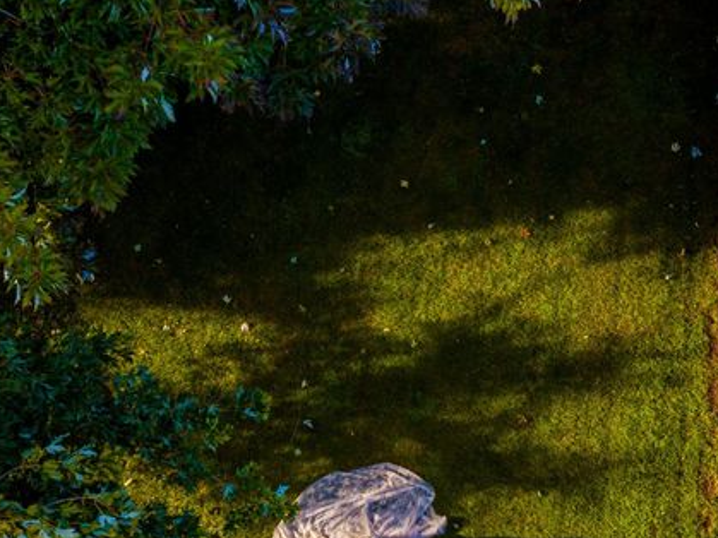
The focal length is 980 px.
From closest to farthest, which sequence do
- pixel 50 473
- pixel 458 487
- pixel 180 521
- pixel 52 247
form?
pixel 50 473 < pixel 180 521 < pixel 52 247 < pixel 458 487

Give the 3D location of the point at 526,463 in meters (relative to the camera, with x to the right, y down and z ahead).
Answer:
(1.63, 1.89, 9.38)

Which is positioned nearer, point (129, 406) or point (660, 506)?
point (129, 406)

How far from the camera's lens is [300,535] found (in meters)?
9.18

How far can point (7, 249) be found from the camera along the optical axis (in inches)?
247

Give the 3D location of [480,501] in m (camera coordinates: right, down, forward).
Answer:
(1.18, 2.25, 9.33)

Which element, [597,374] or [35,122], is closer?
[35,122]

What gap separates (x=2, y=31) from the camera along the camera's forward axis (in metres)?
6.26

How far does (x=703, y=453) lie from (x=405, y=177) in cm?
403

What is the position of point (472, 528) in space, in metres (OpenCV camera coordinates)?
(1.09, 2.51, 9.29)

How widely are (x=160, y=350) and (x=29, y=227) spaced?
13.1 ft

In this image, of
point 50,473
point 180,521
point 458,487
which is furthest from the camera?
point 458,487

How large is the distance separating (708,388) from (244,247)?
4.84 meters

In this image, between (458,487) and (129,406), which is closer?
(129,406)

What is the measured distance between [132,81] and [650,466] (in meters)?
6.04

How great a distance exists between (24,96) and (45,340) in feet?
5.08

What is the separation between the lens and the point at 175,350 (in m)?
10.1

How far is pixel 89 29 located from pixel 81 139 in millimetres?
764

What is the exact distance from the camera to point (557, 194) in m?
9.92

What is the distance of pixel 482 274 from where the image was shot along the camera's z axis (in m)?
9.84

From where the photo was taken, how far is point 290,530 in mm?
9219

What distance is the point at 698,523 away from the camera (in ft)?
29.6

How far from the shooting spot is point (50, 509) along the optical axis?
506cm
